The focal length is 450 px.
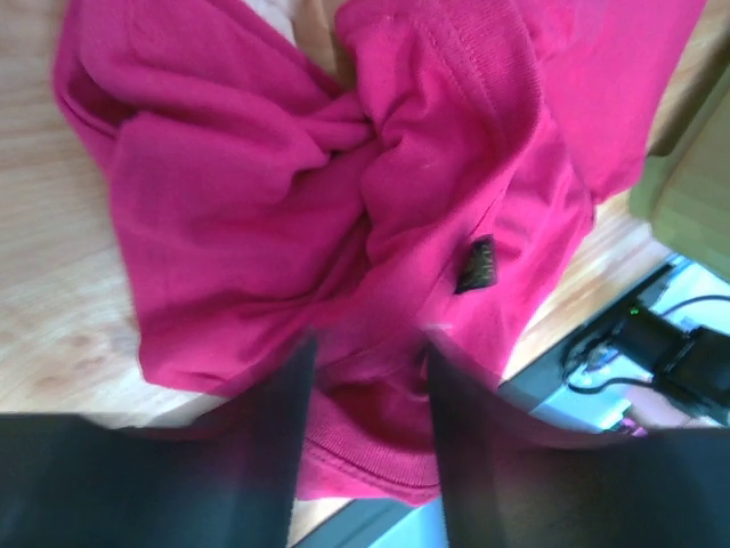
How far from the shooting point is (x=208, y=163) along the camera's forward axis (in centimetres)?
12.1

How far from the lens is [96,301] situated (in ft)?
0.48

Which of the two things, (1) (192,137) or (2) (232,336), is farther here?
(2) (232,336)

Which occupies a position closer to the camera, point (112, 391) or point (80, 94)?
point (80, 94)

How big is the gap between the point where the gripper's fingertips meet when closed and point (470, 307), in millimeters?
36

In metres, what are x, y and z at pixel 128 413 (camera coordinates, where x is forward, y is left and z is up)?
(0.181, 0.100, -0.056)

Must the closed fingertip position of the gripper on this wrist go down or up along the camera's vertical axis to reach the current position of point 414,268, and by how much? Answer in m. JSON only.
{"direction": "up", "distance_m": 0.023}

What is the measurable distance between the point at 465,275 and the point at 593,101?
190 mm

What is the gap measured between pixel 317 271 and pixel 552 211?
5.39 inches

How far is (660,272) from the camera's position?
0.54m

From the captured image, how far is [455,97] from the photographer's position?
0.13 meters

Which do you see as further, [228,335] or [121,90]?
[228,335]

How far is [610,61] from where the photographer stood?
244 millimetres

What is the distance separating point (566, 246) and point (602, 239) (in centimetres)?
15.6

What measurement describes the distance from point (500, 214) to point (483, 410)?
106mm

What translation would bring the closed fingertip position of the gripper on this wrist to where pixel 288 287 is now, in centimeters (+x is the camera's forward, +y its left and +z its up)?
(0.7, 2.9, 1.7)

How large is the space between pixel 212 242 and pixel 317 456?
0.08 m

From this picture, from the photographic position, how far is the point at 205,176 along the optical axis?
123 millimetres

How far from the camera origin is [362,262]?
15.6 centimetres

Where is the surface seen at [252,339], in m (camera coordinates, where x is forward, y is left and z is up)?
(0.154, 0.042, -0.022)

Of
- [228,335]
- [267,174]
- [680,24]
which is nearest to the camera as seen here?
[267,174]

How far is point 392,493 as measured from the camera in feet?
0.50

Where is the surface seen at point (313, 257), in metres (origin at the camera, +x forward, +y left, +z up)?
(0.151, 0.020, 0.007)

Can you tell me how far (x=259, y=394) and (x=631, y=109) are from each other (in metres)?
0.30

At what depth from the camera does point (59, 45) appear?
0.10 m

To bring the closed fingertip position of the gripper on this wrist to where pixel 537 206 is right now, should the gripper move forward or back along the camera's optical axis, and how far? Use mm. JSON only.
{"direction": "forward", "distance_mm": 46}

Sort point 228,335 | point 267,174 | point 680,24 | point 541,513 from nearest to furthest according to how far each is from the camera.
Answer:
point 541,513 → point 267,174 → point 228,335 → point 680,24
